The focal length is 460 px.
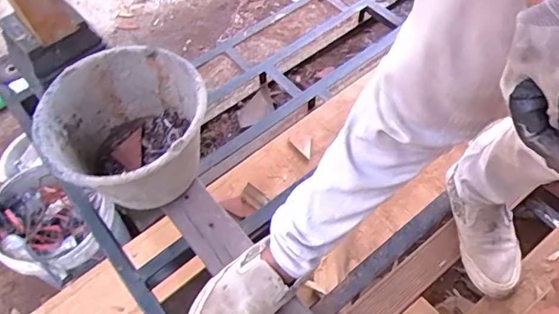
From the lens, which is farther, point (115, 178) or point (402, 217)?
point (402, 217)

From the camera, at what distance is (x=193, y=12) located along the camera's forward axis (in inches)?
79.94

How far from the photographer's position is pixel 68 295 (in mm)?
1063

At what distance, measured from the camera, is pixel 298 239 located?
0.701m

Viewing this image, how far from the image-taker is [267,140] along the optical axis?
146.7 cm

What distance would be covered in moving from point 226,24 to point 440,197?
4.412 ft

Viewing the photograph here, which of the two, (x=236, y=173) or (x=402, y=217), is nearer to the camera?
(x=402, y=217)

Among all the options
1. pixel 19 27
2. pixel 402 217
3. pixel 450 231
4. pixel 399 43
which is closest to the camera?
pixel 399 43

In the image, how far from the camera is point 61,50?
0.839 m

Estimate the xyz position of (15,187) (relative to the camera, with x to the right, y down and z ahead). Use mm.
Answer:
(-632, 72, 1094)

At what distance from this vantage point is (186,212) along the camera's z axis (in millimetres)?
856

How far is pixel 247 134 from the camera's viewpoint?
1.418 metres

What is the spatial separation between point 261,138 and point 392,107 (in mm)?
941

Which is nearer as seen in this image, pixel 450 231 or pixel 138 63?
pixel 138 63

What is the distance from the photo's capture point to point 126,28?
73.08 inches

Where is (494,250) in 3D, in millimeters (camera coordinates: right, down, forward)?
(410, 178, 872)

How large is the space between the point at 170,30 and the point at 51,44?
1.203m

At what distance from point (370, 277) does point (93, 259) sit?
0.674 m

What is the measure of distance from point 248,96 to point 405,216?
2.902 feet

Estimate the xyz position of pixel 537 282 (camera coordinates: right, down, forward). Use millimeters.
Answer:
(491, 238, 867)

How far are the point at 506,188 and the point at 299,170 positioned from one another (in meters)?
0.615

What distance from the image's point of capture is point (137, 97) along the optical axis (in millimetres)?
873

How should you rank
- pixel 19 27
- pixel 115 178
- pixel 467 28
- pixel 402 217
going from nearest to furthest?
pixel 467 28 → pixel 115 178 → pixel 19 27 → pixel 402 217
